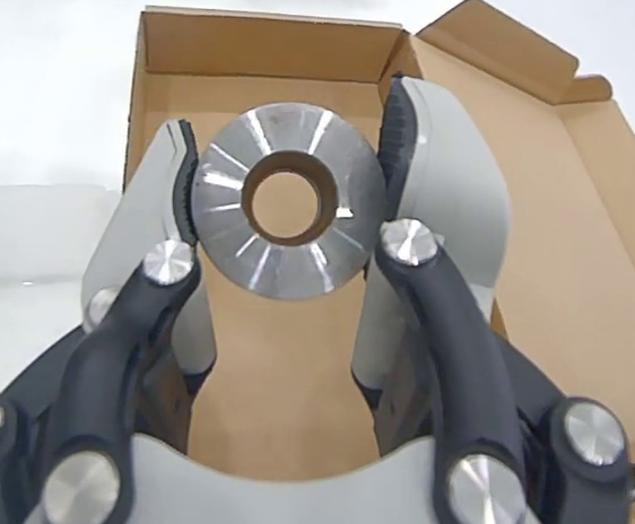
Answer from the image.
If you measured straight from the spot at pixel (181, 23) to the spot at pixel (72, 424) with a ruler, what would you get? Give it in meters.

0.375

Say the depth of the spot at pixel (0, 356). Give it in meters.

0.328

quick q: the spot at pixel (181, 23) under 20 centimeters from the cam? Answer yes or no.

No.

